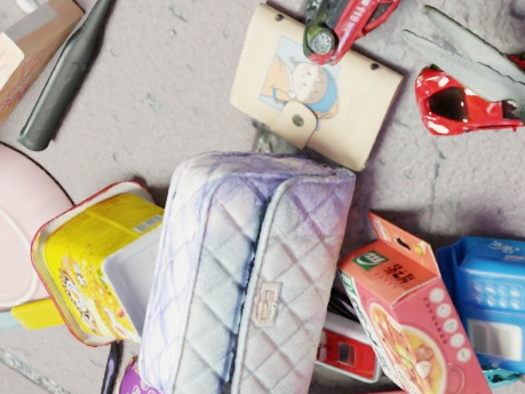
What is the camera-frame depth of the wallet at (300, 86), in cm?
74.5
